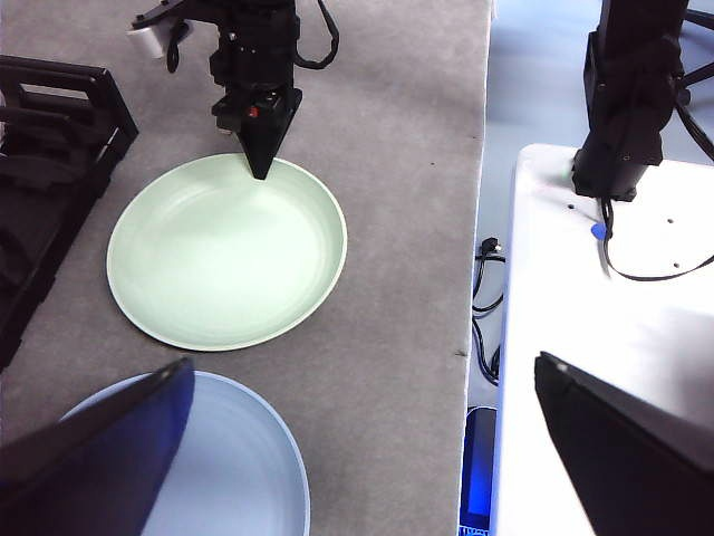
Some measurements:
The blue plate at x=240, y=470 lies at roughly 0.356 m from the camera.
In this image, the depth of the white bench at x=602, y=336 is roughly 0.422 m.
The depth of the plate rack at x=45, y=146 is 0.484 m.
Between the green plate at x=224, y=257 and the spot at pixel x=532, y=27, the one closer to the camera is the green plate at x=224, y=257.
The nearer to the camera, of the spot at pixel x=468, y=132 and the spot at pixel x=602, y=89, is the spot at pixel x=602, y=89.
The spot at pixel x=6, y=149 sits 0.483 m from the camera.
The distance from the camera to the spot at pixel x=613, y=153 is 0.440 m.
